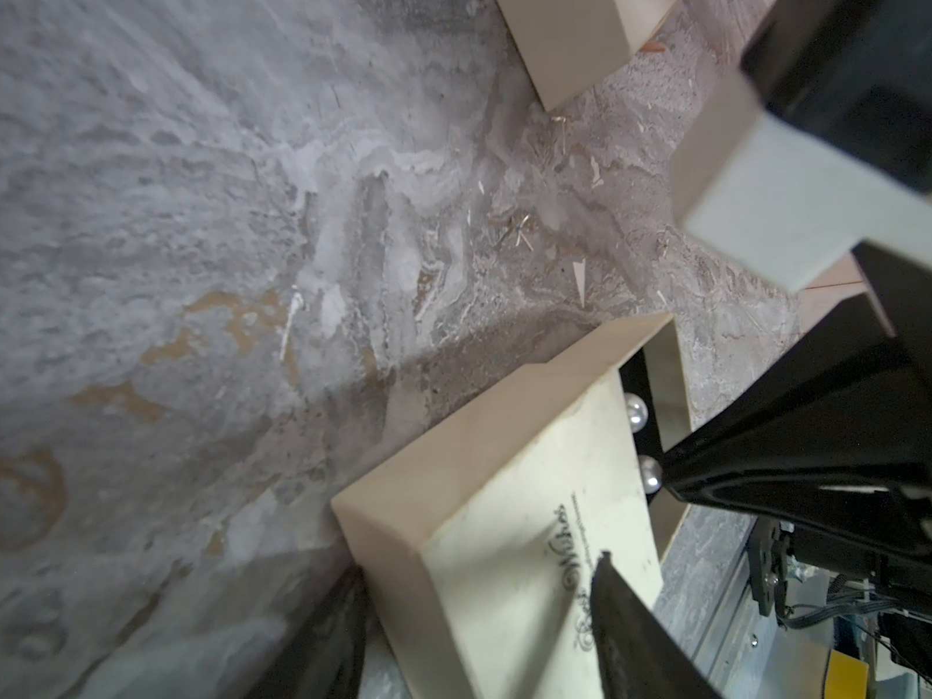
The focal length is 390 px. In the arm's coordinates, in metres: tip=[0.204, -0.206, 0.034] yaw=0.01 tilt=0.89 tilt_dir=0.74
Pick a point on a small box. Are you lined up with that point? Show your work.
Small box: pixel (482, 522)
Spot straight below the gripper: (478, 579)
Gap right in the image ≈ -0.013 m
Gap up in the image ≈ 0.018 m
Image right, in the arm's axes = (cos(yaw), sin(yaw)) = (cos(0.01), sin(0.01)) = (1.000, 0.010)
Image up, in the arm's axes = (-sin(yaw), cos(yaw)) = (-0.010, 1.000)
Move = gap right × image right + gap up × image up = -0.013 × (1.000, 0.010) + 0.018 × (-0.010, 1.000) = (-0.013, 0.018) m
Goal = tip + move = (0.204, -0.206) + (-0.013, 0.018) = (0.191, -0.188) m
Distance to move = √((-0.013)² + 0.018²) = 0.022 m
Lined up (within 0.02 m)? 0.022 ≥ 0.02, so no
